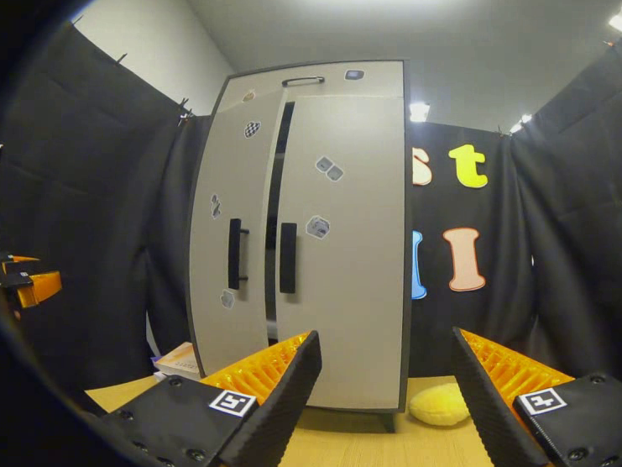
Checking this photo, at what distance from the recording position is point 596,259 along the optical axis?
0.475 metres

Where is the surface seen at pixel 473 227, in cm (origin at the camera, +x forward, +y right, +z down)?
(99.3, 68.9, -2.5)

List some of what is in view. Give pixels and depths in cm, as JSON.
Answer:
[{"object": "soft yellow plush", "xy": [440, 404], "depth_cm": 49.2}]

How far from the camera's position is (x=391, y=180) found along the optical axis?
1.606ft

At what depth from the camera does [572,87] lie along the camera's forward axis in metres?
0.484

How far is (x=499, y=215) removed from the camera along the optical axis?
3.232 feet

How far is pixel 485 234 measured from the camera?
97.9 centimetres

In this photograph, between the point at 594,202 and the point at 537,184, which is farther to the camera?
the point at 537,184

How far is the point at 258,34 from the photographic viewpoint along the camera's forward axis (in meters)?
1.716

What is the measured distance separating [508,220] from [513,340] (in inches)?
24.98

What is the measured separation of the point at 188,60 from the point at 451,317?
2.825 metres

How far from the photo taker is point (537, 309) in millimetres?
789

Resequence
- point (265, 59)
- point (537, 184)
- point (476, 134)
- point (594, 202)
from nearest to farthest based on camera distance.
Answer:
point (594, 202), point (537, 184), point (476, 134), point (265, 59)

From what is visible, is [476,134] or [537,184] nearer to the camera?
[537,184]

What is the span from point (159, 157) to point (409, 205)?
141.6cm

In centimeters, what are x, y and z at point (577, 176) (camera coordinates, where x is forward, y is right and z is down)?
(55.5, 90.2, -22.0)

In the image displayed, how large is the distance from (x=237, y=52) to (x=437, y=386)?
305.6cm

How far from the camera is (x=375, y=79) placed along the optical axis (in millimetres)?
562
